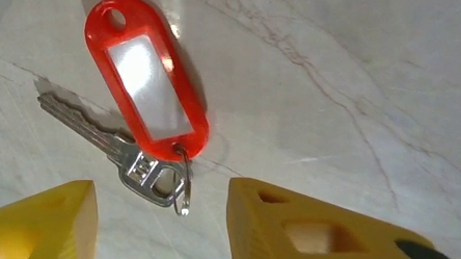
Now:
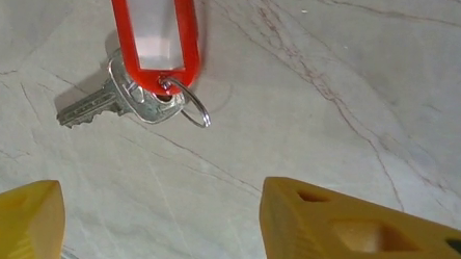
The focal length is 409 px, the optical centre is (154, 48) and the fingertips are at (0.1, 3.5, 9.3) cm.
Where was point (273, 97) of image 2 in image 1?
[237, 66]
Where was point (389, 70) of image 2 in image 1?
[359, 24]
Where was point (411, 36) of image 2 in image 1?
out of view
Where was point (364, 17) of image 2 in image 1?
out of view
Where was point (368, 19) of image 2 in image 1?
out of view
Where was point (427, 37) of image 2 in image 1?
out of view
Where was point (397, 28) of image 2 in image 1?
out of view
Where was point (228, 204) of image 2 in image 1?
[204, 189]
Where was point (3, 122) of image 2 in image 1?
out of view
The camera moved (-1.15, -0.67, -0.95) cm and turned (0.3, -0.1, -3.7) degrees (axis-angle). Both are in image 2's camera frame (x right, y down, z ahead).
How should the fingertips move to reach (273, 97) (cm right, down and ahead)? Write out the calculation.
Match in image 1: (237, 66)
Lens distortion: small
Without the rotation = (237, 66) rotated by (-0.3, 0.1, 3.7) degrees = (236, 73)
Parallax in x = 236 - 273 = -37 px
Pixels from centre = 236 - 154 = 82 px
Depth = (focal length * move right - pixels from centre * move ahead) / parallax = (409 * (-1.15) - 82 * (-0.95)) / (-37) = (-470.35 - (-77.9)) / (-37) = -392.45 / (-37) = 10.6 cm
Right of the camera = (x - centre x) * depth / focal length = (273 - 154) * 10.6 / 409 = 3.1 cm
Down from the camera = (y - centre y) * depth / focal length = (97 - 48) * 10.6 / 409 = 1.3 cm
Offset = (right, down, depth) - fingertips = (3.1, 1.3, 10.6) - (0.1, 3.5, 9.3) = (3.0, -2.2, 1.3) cm
Would closing now pinch that exact spot? no
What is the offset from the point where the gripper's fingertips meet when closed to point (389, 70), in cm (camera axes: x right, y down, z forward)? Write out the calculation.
Match in image 1: (359, 24)
Lens distortion: small
Without the rotation = (359, 24) rotated by (-0.3, 0.1, 3.7) degrees = (361, 39)
Parallax in y = 39 - 70 = -31 px
Pixels from centre = 39 - 48 = -9 px
Depth = (focal length * move down - pixels from centre * move ahead) / parallax = (409 * (-0.67) - (-9) * (-0.95)) / (-31) = (-274.03 - 8.55) / (-31) = -282.58 / (-31) = 9.1 cm
Right of the camera = (x - centre x) * depth / focal length = (389 - 154) * 9.1 / 409 = 5.2 cm
Down from the camera = (y - centre y) * depth / focal length = (70 - 48) * 9.1 / 409 = 0.5 cm
Offset = (right, down, depth) - fingertips = (5.2, 0.5, 9.1) - (0.1, 3.5, 9.3) = (5.1, -3.0, -0.2) cm
Would closing now pinch that exact spot? no
